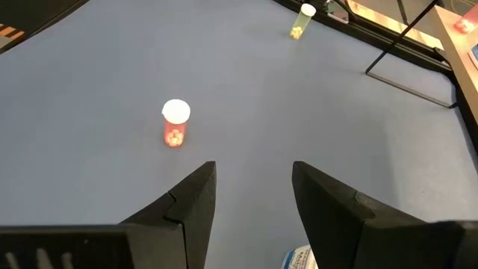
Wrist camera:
Reading this photo right to left, which comes first, the white cap located at (x=176, y=109) or the small pink bottle located at (x=465, y=25)? The small pink bottle
If the small pink bottle located at (x=465, y=25) is dragged toward the white cap located at (x=176, y=109), which side of the small pink bottle located at (x=465, y=25) trails, left or right? Right
